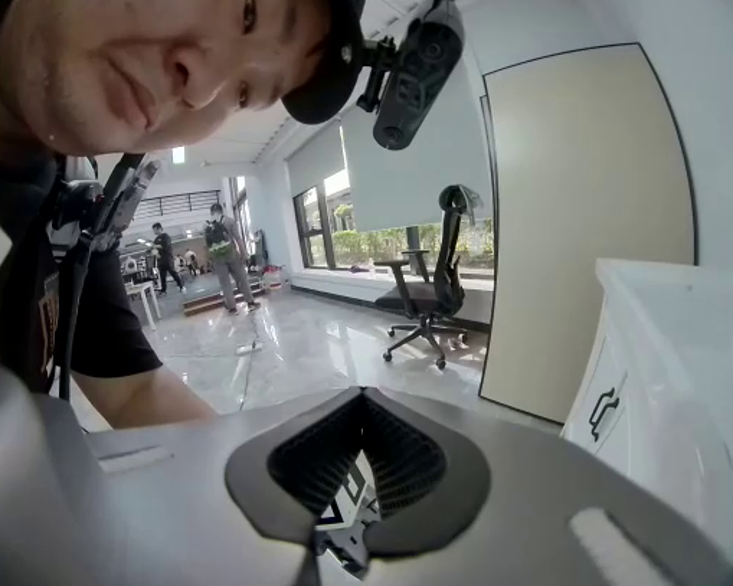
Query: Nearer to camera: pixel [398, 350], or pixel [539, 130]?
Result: pixel [539, 130]
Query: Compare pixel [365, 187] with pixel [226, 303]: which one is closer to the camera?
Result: pixel [365, 187]
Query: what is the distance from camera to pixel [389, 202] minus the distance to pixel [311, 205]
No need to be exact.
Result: -1.4 metres
